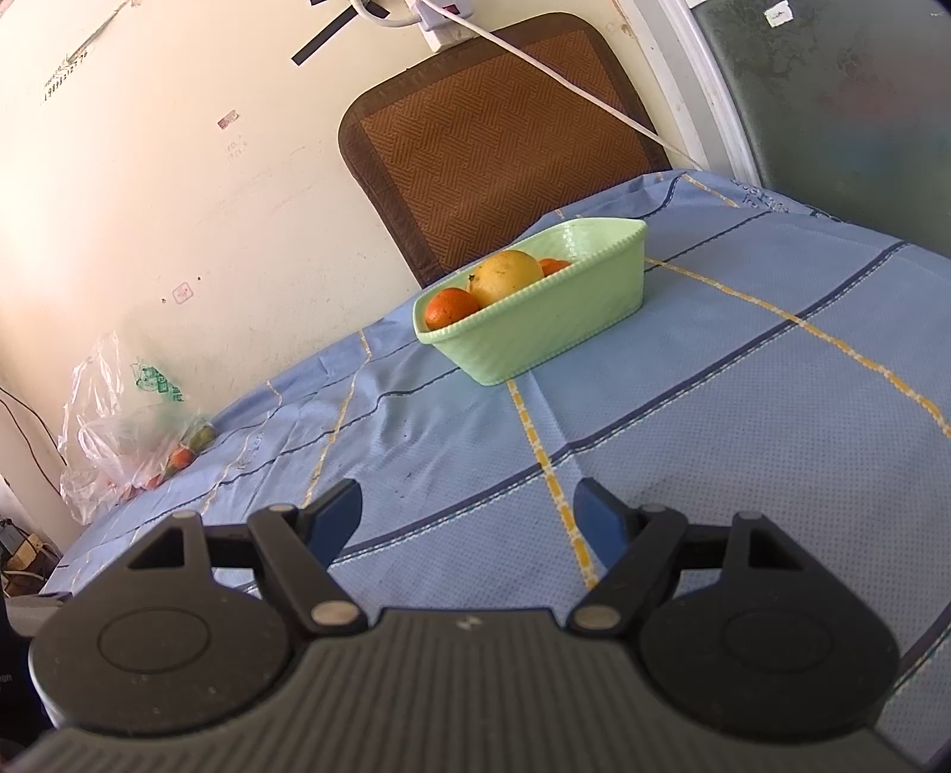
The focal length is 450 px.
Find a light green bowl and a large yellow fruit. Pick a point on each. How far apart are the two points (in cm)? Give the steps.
Light green bowl: pixel (572, 304), depth: about 26.9 cm
Large yellow fruit: pixel (506, 272), depth: about 31.6 cm
Gap in the image plane: about 4.8 cm
Depth gap = 31.6 - 26.9 = 4.7 cm
Distance = sqrt(gap in the image plane^2 + depth gap^2) = sqrt(4.8^2 + 4.7^2) = 6.7 cm
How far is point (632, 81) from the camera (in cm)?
48.2
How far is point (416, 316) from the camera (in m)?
0.34
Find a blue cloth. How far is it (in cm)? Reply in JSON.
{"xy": [711, 406], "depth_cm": 17.9}
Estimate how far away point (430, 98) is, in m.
0.46
